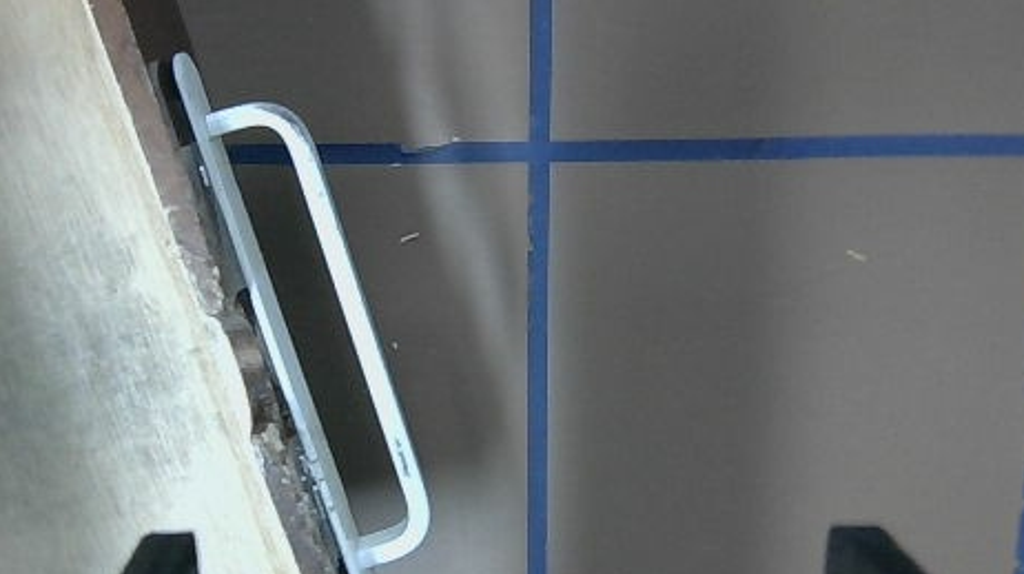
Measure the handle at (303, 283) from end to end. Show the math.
Real size ≈ 16.4 cm
Endpoints: (242, 105), (397, 558)
Size in the image = √((397 - 242)² + (558 - 105)²) = 479 px
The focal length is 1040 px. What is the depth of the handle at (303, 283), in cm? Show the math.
Depth = focal length · real size / size in the image = 1040 · 16.4 / 479 = 35.6 cm
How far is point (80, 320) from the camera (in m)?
0.382
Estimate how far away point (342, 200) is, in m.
0.483
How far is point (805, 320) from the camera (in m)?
0.482
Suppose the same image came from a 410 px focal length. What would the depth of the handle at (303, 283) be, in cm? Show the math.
Depth = focal length · real size / size in the image = 410 · 16.4 / 479 = 14.0 cm
